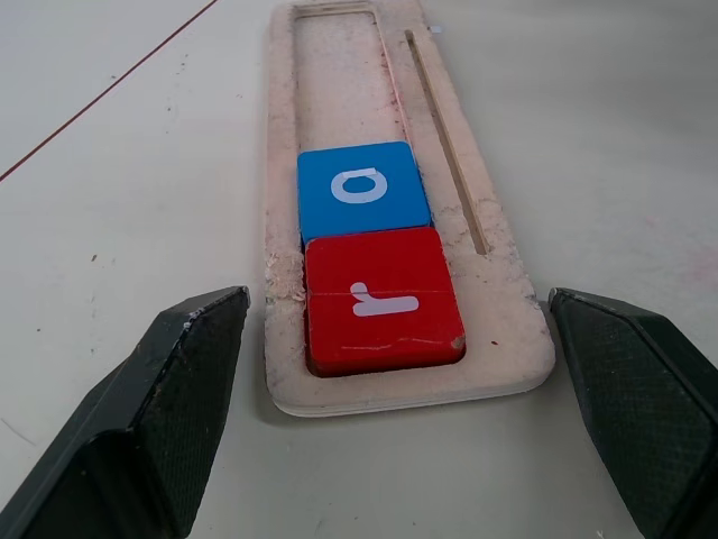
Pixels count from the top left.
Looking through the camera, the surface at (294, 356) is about 0.088 meters away.
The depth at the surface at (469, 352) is 0.088 meters.
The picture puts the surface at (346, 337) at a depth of 0.087 meters.
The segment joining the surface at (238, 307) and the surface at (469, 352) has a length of 0.049 meters.
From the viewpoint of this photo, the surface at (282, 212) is 0.110 meters away.
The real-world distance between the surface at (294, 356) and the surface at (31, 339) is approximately 0.065 meters.
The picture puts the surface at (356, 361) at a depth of 0.084 meters.
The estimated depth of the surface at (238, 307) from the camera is 0.096 meters.
